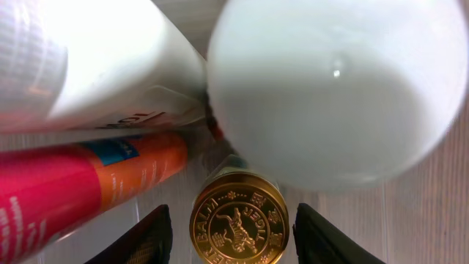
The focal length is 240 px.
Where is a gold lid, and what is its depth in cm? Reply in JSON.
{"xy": [239, 226], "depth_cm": 9.0}
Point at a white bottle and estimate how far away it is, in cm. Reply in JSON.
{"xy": [103, 66], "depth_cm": 4.9}
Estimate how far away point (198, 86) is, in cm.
8.7
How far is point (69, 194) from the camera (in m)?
0.063
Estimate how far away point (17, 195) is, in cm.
5.1
